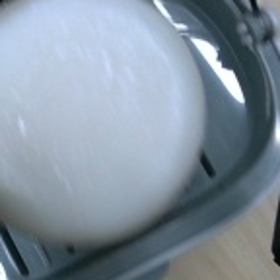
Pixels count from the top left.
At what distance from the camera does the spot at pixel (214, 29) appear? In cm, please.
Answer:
17cm.
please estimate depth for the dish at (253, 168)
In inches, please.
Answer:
7in.
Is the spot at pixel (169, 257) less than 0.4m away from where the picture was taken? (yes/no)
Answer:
Yes.
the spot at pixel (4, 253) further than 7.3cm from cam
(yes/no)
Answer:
Yes.
